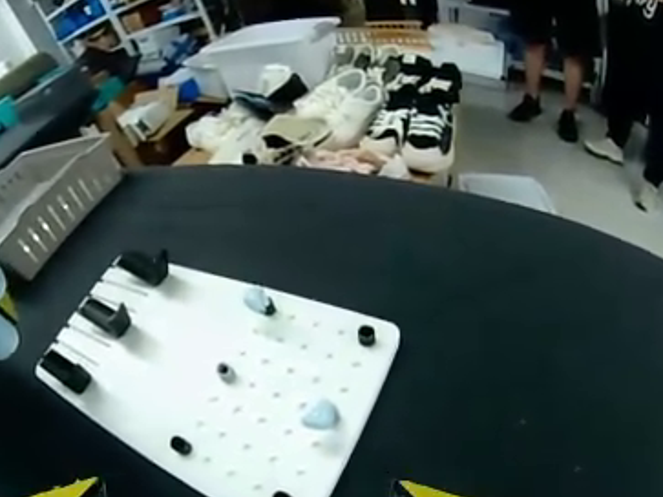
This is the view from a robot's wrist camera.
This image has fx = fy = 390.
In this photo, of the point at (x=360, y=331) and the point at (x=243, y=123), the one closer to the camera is the point at (x=360, y=331).
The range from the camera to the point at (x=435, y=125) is 823 millimetres.
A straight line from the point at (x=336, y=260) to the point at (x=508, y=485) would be 218 millimetres long.
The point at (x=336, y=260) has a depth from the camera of 328 millimetres.
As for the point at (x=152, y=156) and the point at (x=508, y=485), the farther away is the point at (x=152, y=156).
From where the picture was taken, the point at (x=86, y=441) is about 228 millimetres away.
